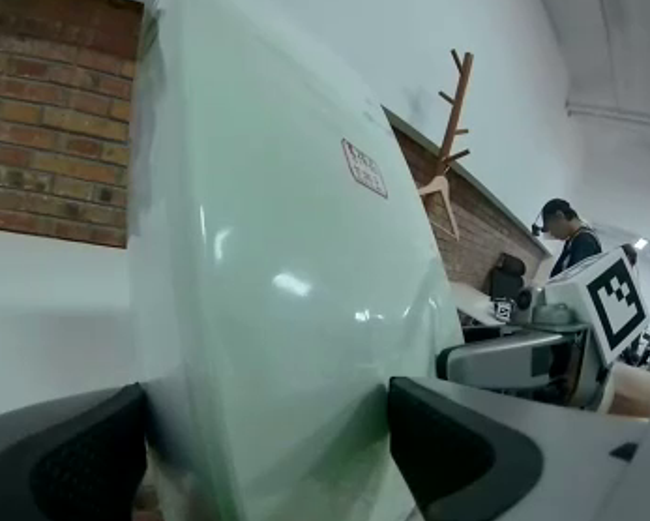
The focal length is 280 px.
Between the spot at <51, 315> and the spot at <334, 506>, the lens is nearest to the spot at <334, 506>.
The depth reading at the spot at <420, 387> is 86 millimetres.
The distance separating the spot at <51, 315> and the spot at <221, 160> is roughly 623 millimetres.
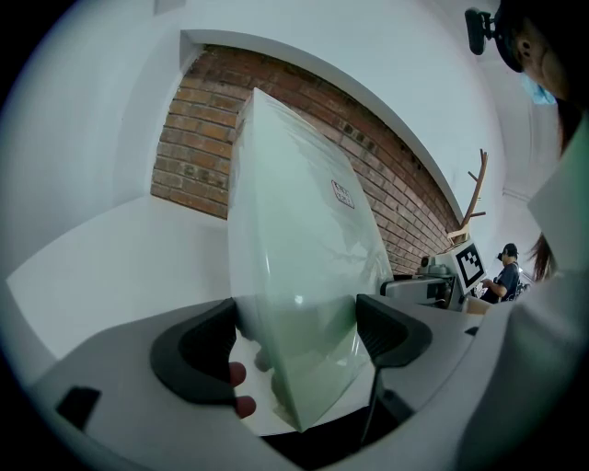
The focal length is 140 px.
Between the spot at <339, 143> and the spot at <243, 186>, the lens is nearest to the spot at <243, 186>.
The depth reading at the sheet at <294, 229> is 105 millimetres.
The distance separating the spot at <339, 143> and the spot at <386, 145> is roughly 267 millimetres.
